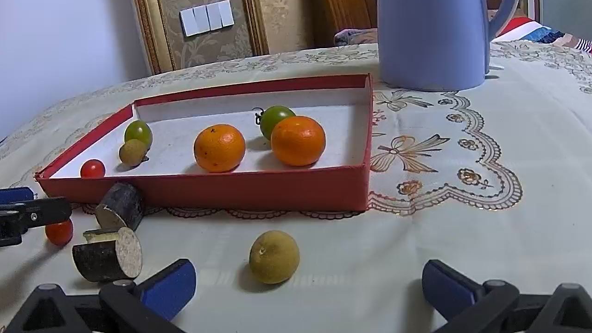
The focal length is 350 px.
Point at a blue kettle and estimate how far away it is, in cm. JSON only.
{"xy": [435, 29], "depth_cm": 36.1}
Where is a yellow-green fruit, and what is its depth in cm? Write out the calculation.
Pixel: (273, 255)
Edge pixels: (274, 230), (274, 284)
Span in the image = 284 - 230 = 54 px
True span: about 2.8 cm
Depth = focal length * true span / span in the image = 350 * 2.8 / 54 = 18.1 cm
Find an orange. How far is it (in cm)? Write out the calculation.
Pixel: (219, 144)
Edge pixels: (194, 148), (245, 148)
Span in the image = 245 - 194 = 51 px
True span: about 4.2 cm
Depth = focal length * true span / span in the image = 350 * 4.2 / 51 = 28.8 cm
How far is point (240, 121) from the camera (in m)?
0.373
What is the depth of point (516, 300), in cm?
7.6
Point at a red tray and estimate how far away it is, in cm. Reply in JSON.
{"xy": [170, 180], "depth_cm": 22.7}
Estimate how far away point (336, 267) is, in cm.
18.1
